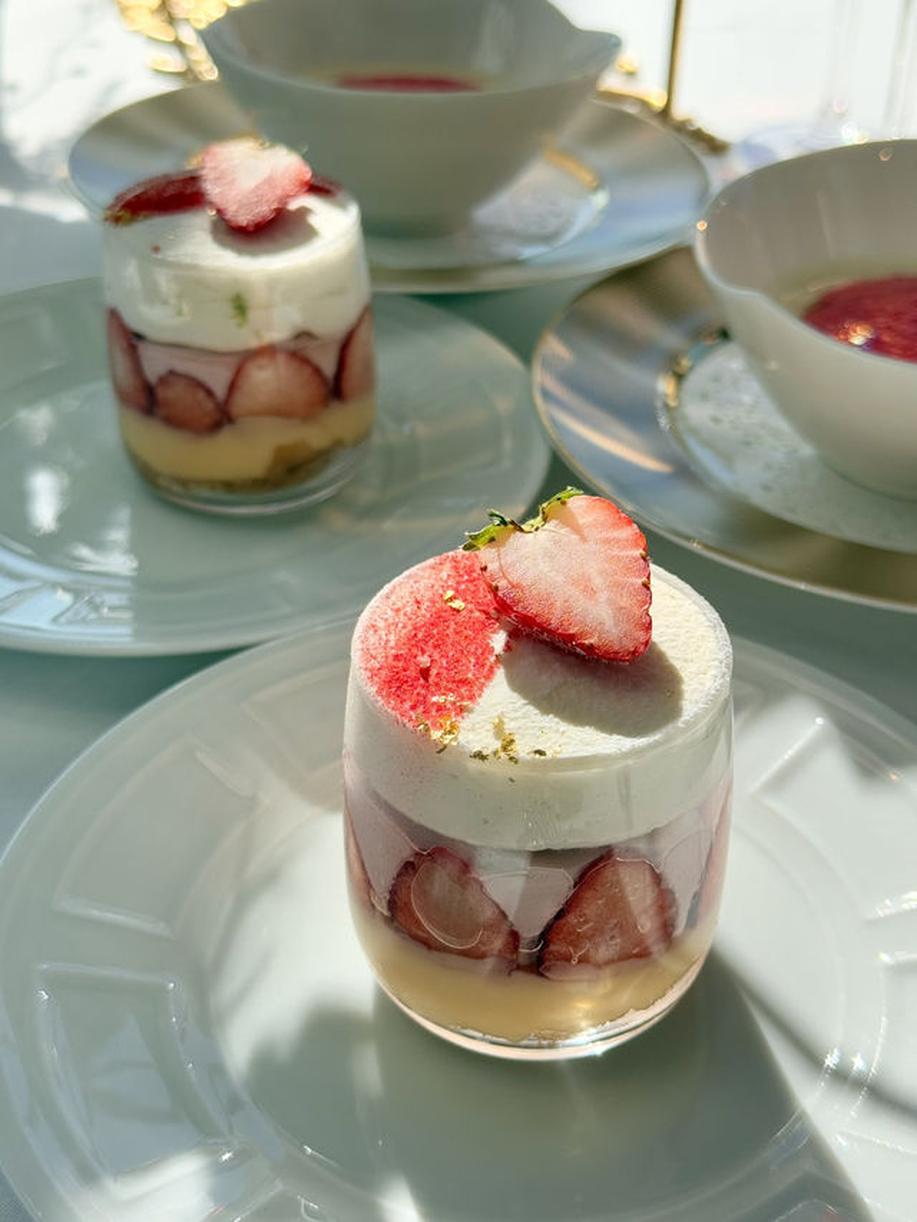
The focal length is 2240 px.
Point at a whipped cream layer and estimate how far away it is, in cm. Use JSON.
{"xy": [535, 715], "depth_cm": 41.5}
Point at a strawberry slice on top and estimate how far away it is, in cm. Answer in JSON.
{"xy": [572, 576], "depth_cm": 42.6}
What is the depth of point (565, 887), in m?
0.414
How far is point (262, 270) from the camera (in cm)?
57.3
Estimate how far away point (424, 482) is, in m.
0.629
